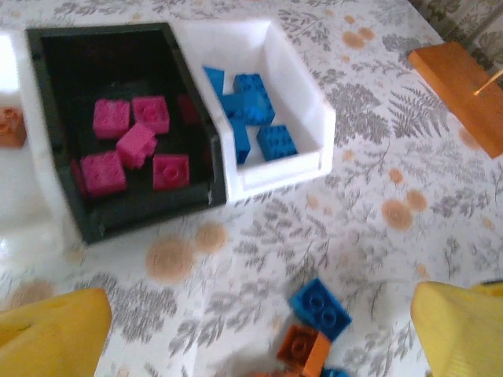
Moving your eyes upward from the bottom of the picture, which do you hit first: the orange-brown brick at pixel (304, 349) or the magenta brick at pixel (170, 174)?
the orange-brown brick

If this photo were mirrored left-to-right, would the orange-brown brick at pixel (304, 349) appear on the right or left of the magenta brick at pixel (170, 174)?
left

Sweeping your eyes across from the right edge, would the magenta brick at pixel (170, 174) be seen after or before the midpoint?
after

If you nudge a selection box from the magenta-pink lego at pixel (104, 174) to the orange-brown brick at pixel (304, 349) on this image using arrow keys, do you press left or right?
right

